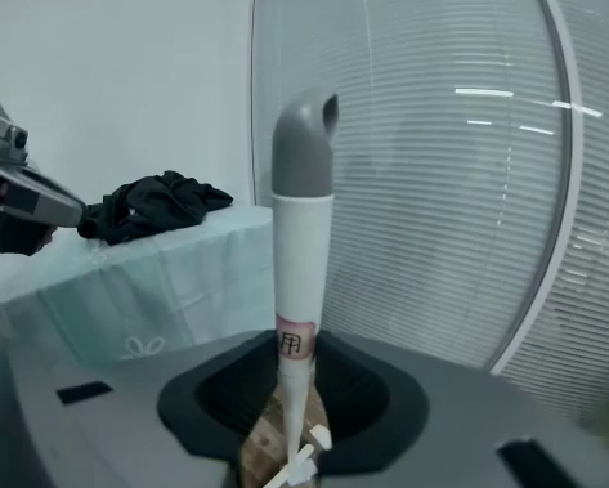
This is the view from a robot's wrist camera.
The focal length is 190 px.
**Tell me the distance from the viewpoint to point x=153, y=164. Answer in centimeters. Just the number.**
65.1

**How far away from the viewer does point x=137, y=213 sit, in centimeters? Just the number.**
42.9

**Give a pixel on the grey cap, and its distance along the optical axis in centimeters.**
x=307, y=143, 6.4cm

